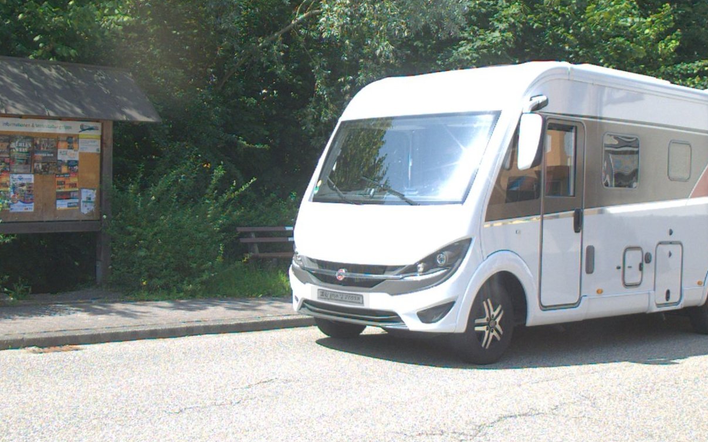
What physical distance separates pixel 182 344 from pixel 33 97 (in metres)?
3.57

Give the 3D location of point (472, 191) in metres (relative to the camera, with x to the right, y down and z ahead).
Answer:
(1.30, -0.31, 10.51)

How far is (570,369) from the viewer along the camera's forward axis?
8.35 metres

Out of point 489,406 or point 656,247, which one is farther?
point 656,247

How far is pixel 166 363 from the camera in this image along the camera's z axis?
7818 millimetres

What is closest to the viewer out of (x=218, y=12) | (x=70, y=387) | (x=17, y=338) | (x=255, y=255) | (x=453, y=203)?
(x=70, y=387)

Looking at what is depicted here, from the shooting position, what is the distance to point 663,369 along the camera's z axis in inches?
341

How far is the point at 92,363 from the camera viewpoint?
25.1 ft

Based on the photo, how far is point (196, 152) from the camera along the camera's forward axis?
577 inches

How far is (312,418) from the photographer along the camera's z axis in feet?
19.8

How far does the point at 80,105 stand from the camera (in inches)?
429

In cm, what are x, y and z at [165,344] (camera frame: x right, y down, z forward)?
(-179, 111, 887)

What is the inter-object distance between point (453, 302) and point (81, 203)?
17.6ft

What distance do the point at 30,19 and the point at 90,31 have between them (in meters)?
0.73

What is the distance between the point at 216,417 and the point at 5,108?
5598mm

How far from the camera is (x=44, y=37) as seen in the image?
11.5 m

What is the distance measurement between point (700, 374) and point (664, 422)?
2.10 m

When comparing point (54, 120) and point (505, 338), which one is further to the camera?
point (54, 120)

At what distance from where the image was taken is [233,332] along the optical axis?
9928 mm

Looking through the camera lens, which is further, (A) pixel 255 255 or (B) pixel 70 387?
(A) pixel 255 255

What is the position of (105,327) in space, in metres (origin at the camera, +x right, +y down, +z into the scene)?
(-2.40, 0.99, 9.05)

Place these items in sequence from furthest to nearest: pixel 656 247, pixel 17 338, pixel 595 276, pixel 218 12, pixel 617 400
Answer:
1. pixel 218 12
2. pixel 656 247
3. pixel 595 276
4. pixel 17 338
5. pixel 617 400

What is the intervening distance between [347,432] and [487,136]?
6.32 m
